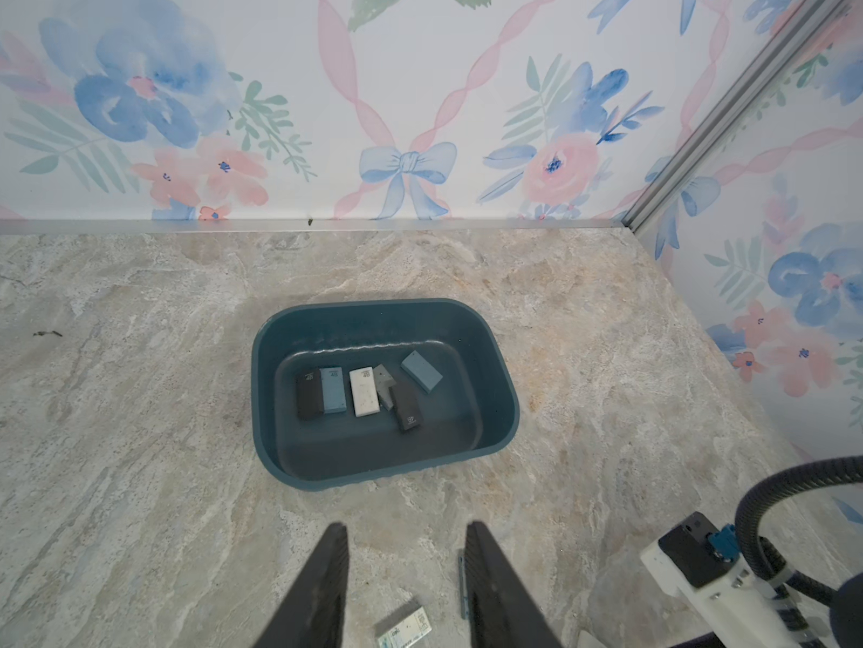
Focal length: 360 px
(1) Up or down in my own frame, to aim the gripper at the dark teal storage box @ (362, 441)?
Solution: Down.
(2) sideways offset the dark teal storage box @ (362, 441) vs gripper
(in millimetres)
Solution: Left 46 mm.
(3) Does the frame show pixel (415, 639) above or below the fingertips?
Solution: Below.
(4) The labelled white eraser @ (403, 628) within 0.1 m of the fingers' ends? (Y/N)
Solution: N.
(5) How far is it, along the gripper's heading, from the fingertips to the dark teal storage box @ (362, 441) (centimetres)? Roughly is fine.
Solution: 22 cm.
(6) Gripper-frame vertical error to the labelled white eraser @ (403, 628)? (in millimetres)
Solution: Down 239 mm.
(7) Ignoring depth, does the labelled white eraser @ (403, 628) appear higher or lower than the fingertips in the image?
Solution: Lower.
